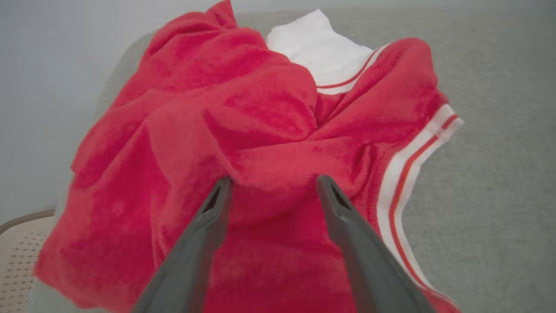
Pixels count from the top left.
What distance separates the point at (448, 47) from the camera?
23.4 cm.
What is the distance between the point at (481, 51) and the point at (442, 257), measured point to point?
23.2 cm.
Give me the range from the camera to the point at (474, 210).
15.1 cm.
